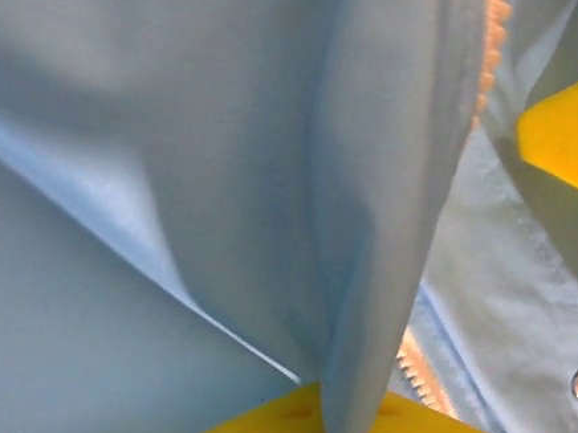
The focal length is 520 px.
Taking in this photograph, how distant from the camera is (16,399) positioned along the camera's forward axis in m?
0.12

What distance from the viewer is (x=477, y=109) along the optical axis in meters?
0.16

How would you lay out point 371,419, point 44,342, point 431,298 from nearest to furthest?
point 371,419, point 44,342, point 431,298

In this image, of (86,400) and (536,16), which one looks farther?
(536,16)

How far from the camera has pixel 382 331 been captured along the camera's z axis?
0.09 meters

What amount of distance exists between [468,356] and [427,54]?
91mm

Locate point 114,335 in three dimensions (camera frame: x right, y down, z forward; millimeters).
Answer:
(-41, 28, 128)

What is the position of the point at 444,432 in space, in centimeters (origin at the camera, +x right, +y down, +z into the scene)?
(2.2, 3.0, 7.1)

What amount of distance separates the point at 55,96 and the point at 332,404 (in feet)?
0.31

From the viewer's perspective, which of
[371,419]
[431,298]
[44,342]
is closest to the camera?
[371,419]

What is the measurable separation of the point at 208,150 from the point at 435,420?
8.9 centimetres

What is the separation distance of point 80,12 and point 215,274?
0.231 ft

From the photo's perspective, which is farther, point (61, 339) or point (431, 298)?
point (431, 298)

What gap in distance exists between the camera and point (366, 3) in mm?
137

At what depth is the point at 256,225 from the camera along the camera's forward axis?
138mm

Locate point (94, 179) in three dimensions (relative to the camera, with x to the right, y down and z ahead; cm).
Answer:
(-4.6, -0.9, 12.7)

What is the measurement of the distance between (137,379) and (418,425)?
0.08 meters

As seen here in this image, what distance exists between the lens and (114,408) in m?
0.13

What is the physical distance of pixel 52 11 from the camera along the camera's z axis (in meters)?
0.12

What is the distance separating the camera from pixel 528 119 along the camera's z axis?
15.1 centimetres

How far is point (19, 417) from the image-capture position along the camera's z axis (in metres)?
0.12

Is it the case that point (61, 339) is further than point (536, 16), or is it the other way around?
point (536, 16)

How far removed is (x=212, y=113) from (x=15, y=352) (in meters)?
0.07
